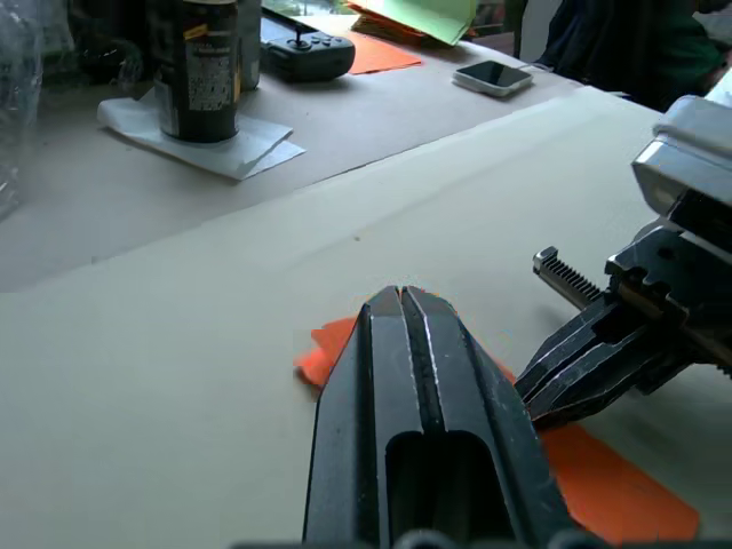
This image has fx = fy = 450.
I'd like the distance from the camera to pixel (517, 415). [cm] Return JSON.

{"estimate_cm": 6.4}

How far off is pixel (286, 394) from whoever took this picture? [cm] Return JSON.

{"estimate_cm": 17.9}

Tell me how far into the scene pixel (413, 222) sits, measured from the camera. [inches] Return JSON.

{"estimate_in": 11.5}

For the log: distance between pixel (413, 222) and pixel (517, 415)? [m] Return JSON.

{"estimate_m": 0.234}

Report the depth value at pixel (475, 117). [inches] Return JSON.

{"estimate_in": 18.3}

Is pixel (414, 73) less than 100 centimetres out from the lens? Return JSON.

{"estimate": true}

